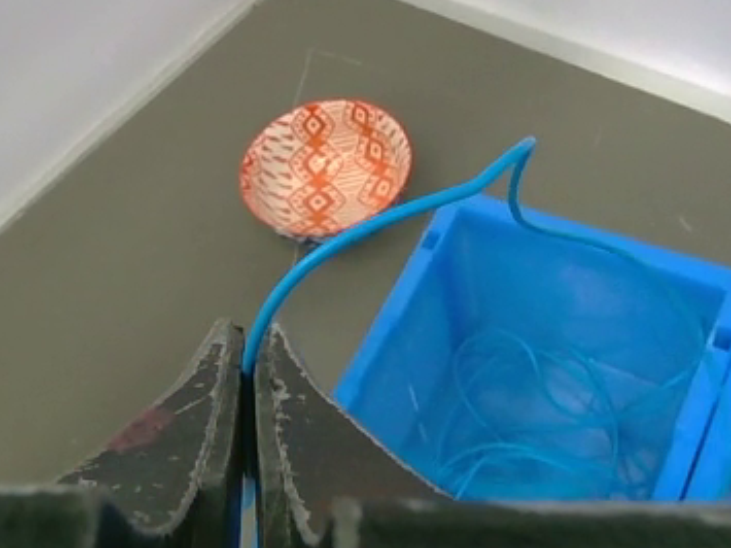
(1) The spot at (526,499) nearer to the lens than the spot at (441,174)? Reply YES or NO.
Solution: YES
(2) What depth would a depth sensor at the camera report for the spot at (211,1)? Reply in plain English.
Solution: Close to 79.0 cm.
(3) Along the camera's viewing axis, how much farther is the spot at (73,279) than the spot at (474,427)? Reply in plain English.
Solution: Looks like 11.1 cm.
